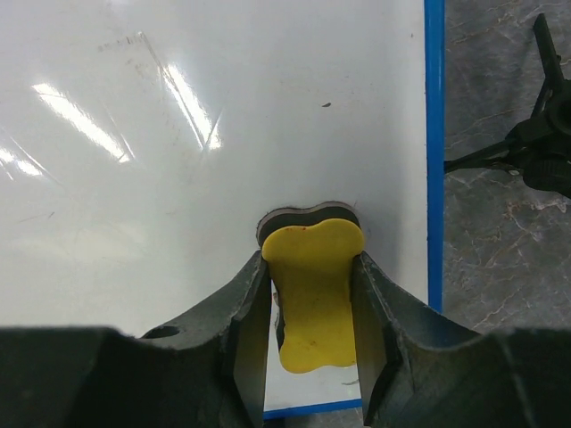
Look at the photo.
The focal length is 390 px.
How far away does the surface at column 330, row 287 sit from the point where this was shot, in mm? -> 138
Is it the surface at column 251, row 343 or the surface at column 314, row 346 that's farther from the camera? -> surface at column 314, row 346
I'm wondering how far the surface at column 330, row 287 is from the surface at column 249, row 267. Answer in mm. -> 33
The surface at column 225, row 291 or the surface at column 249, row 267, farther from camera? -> surface at column 249, row 267
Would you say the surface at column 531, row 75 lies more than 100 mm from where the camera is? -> yes
